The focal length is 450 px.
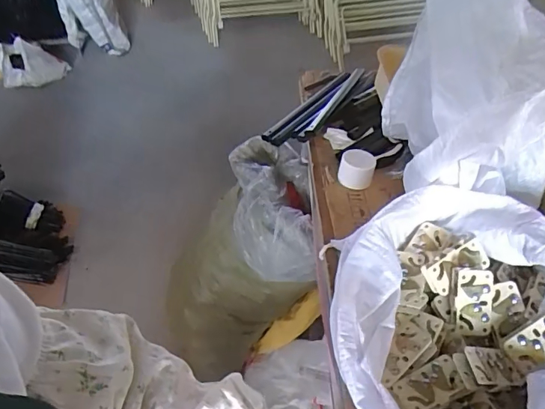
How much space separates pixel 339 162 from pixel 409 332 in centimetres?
39.4

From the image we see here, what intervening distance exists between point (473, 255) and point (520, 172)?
0.623 ft

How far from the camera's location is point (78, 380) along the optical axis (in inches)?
12.10

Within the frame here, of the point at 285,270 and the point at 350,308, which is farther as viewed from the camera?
the point at 285,270

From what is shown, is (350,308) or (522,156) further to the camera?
(522,156)

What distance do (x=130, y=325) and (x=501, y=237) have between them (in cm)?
44.2

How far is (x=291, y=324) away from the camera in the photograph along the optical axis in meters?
1.464

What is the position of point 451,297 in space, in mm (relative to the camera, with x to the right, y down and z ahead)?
(219, 114, 555)

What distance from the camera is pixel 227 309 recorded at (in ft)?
4.442

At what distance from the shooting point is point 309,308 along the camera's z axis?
145.3 centimetres

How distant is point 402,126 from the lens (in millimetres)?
883

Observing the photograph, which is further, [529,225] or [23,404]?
[529,225]

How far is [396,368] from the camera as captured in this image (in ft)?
1.718

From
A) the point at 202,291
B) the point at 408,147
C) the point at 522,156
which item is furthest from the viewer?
the point at 202,291

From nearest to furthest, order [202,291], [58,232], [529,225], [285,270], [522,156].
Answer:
1. [529,225]
2. [522,156]
3. [285,270]
4. [202,291]
5. [58,232]

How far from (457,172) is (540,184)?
0.185m

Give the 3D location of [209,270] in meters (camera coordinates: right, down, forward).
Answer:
(-0.188, 0.195, 1.351)

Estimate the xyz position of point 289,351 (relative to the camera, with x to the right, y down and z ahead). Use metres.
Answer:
(0.053, 0.463, 1.429)

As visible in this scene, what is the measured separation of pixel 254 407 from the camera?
1.147 feet

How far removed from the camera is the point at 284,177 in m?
1.367

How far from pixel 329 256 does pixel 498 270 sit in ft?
0.822

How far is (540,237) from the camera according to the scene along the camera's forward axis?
1.715 ft

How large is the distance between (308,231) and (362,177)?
33.2cm
